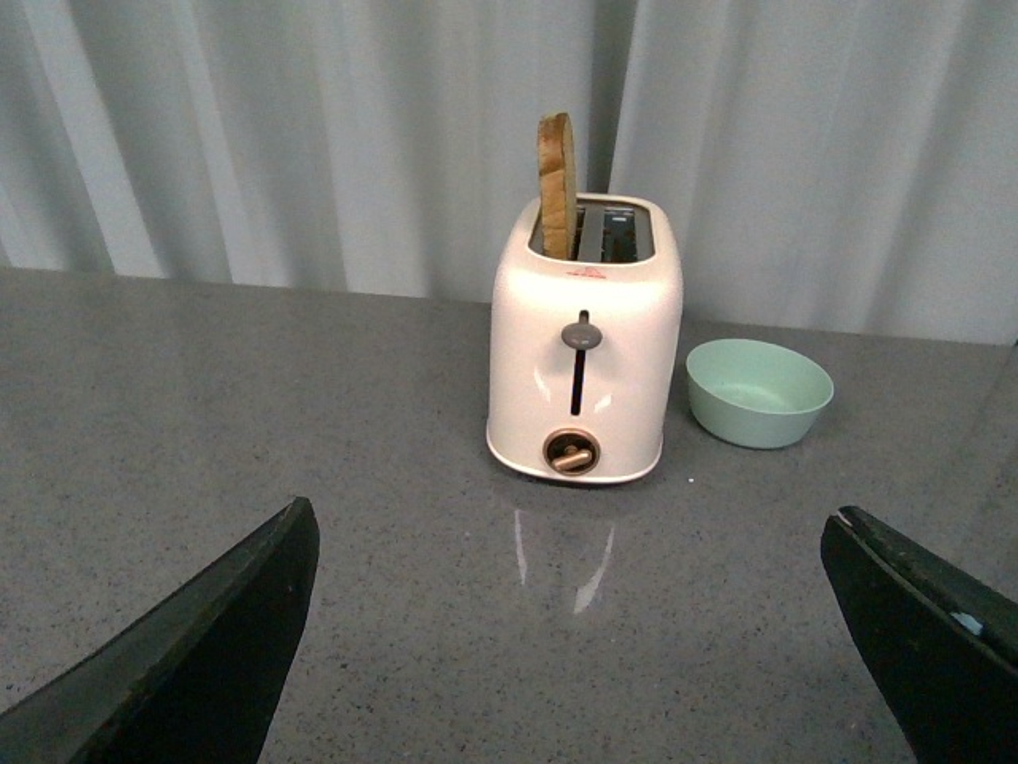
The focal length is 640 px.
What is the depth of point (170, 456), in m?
0.51
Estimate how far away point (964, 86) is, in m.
0.58
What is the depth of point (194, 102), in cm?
67.4
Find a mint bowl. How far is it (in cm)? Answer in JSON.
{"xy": [757, 393], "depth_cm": 59.0}
